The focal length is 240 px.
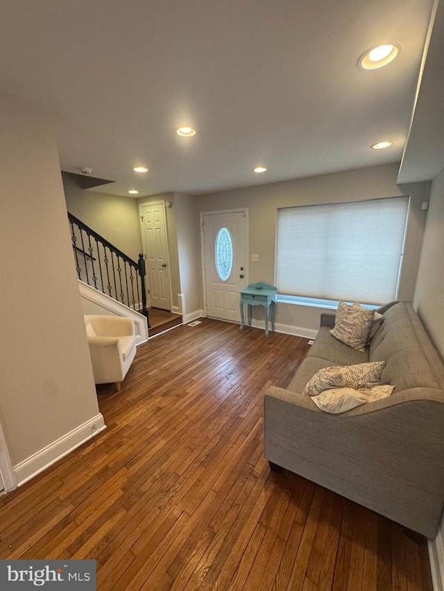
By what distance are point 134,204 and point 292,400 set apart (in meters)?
4.75

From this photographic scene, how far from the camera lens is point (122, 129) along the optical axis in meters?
1.86

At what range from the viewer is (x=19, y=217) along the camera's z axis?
4.76ft

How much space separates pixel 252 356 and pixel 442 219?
2.45m

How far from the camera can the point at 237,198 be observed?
4.13 metres

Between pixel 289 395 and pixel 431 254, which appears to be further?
pixel 431 254

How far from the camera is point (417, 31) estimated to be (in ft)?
3.32

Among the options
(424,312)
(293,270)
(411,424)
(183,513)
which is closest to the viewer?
(411,424)

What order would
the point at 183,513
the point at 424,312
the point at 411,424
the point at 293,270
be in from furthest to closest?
the point at 293,270, the point at 424,312, the point at 183,513, the point at 411,424

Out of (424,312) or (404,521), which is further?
(424,312)

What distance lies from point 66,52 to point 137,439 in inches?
97.3

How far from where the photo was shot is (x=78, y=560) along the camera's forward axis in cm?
119

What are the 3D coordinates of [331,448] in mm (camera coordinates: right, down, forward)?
(609, 849, 1318)

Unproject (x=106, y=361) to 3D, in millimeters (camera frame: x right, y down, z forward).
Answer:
(-1176, 671, 2424)

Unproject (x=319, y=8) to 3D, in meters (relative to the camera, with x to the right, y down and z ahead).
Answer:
(0.38, -1.11, 0.92)

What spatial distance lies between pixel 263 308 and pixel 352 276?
4.94 feet

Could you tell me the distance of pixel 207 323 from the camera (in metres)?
4.69

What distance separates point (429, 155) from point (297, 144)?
3.41ft

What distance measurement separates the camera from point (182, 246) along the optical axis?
4457 millimetres

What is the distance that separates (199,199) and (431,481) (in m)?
4.61

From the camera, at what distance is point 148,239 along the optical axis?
4.88 m

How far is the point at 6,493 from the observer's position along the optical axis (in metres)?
1.54

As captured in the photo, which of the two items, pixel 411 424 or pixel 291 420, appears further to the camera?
pixel 291 420
